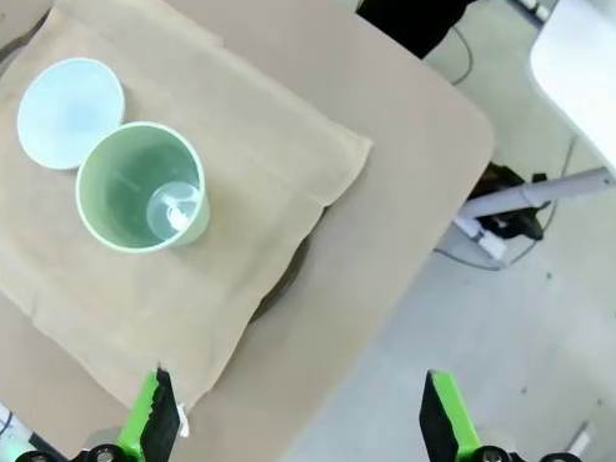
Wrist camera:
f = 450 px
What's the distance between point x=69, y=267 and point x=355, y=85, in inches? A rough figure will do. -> Estimated: 14 in.
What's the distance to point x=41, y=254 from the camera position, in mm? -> It's about 408 mm away.
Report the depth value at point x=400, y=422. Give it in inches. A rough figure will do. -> It's about 52 in away.
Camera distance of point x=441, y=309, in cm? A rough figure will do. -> It's 135 cm away.
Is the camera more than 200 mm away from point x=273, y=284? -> Yes.
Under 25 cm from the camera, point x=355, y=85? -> No.
